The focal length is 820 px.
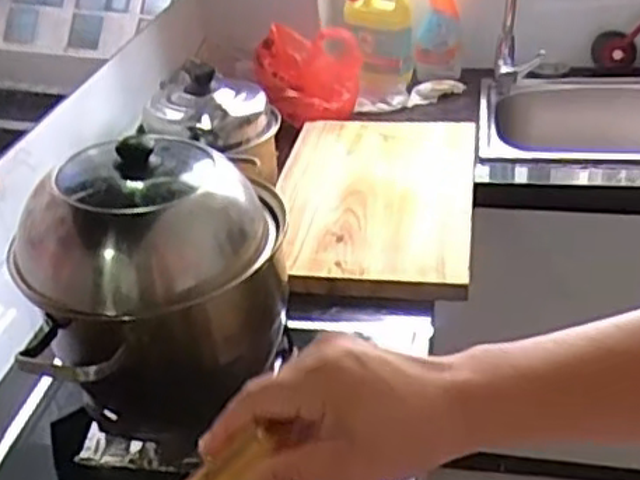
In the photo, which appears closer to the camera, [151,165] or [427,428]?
[427,428]

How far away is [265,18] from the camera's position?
173.1cm

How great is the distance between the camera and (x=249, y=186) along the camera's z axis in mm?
871

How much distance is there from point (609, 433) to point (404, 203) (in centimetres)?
91.8

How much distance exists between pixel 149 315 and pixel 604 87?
134.2 centimetres

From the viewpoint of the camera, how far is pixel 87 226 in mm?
769

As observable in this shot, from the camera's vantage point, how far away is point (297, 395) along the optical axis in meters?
0.424

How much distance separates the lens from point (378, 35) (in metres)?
1.672

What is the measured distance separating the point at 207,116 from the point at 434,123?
19.16 inches

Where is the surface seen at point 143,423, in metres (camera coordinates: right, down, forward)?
(-0.180, 0.186, 0.850)

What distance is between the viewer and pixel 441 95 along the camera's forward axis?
1.737m

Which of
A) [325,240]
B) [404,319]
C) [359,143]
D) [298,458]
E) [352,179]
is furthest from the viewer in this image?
[359,143]

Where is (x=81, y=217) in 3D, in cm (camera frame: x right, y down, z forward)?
(-22.6, -2.2, 77.9)

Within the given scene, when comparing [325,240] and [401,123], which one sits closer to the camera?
[325,240]

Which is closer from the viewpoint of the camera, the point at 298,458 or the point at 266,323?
the point at 298,458

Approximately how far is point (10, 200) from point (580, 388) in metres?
0.834

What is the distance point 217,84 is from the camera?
4.238 ft

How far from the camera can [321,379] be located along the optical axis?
42.2 cm

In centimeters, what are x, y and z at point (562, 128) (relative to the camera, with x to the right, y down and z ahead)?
(54.1, -25.1, 183.3)

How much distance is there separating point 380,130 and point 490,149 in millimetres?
212

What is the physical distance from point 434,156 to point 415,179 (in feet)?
0.273

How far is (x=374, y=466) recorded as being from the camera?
43.1cm

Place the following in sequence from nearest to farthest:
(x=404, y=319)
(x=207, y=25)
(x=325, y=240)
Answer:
(x=404, y=319) → (x=325, y=240) → (x=207, y=25)
